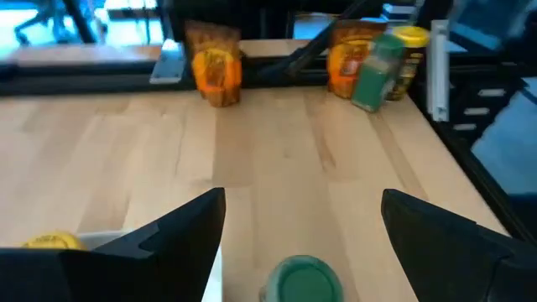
**Forward distance along the gripper's axis, fingertips to the green lid at <303, 280>? Tell me briefly.**
Still 0.026 meters.

**Camera frame question: should the TCP go up or down to point at the green lid at <303, 280>? Answer in a sentence.**
I'd say down.

**how far up or down should you move the gripper, in its own frame, to line up on the brown packet at <213, 39>? Tell me briefly.**
Approximately 0.076 meters up.

**Lateral shift needed to align the end effector with the brown packet at <213, 39>? Tell me briefly.**
Close to 0.089 meters left.

**What's the lateral misalignment of the green lid at <303, 280> relative to the jaws? Tell me briefly.**
Looks like 0.009 meters right.

